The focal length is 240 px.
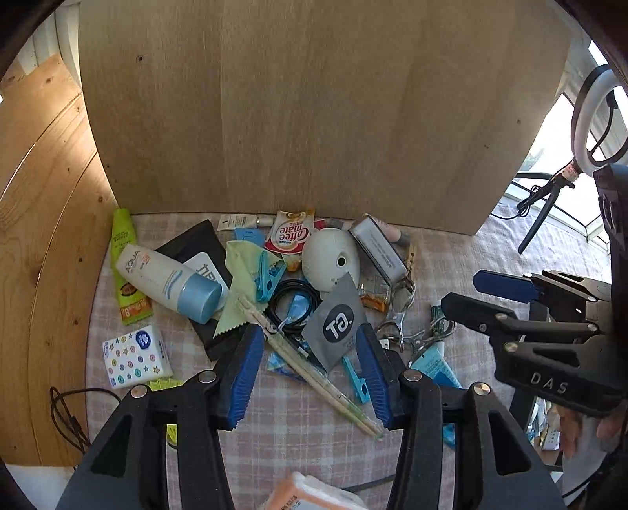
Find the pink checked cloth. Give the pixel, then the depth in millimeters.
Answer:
(283, 431), 180 millimeters

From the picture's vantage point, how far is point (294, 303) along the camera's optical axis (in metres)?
0.229

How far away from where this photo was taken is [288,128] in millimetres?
184

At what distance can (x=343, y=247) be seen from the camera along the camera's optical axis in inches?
7.97

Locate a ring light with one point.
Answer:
(592, 114)

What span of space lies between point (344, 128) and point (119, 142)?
22.5 cm

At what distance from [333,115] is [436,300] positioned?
228 mm

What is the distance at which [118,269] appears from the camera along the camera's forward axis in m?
0.200

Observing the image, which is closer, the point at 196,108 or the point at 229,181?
the point at 196,108

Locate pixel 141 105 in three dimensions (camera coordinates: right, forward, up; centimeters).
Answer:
(-15.2, 14.0, 14.4)

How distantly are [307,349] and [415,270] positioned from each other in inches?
6.26

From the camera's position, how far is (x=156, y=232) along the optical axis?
24.3 cm

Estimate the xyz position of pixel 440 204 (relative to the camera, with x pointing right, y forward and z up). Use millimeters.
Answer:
(162, 260, 74)

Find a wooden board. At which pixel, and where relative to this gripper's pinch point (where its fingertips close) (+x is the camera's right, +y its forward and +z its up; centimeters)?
[314, 110], offset (0.4, 4.1, 16.4)

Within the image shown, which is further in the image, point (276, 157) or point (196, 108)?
point (276, 157)

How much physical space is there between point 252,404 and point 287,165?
0.225 metres

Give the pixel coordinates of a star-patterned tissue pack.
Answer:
(135, 355)

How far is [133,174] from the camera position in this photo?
0.650 ft

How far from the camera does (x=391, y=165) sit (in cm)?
21.8

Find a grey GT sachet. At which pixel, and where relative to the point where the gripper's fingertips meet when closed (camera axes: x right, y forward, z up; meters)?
(337, 325), offset (0.023, 0.067, -0.017)

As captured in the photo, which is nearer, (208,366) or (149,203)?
(208,366)

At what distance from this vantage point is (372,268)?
25.7 cm

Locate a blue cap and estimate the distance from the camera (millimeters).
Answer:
(200, 298), 187 millimeters
